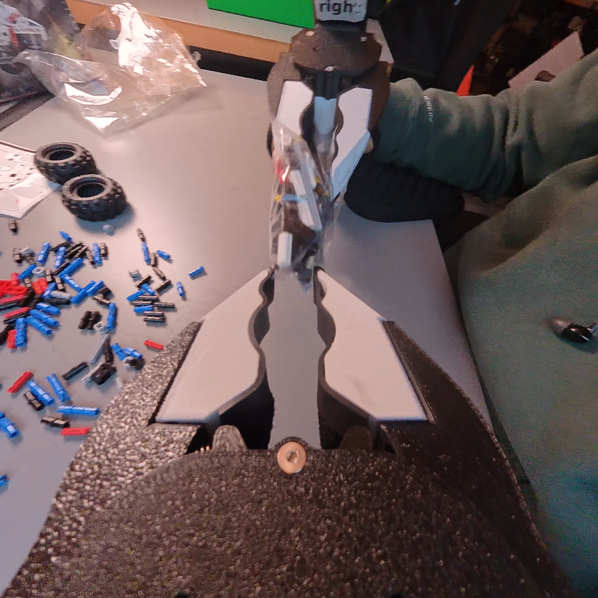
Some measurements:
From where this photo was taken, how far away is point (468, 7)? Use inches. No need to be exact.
28 in
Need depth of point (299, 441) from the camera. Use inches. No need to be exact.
7 in
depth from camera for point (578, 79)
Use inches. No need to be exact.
10 in
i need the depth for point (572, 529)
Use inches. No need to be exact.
6 in
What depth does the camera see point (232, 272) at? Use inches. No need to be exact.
10 in
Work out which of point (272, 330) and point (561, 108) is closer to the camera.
point (272, 330)
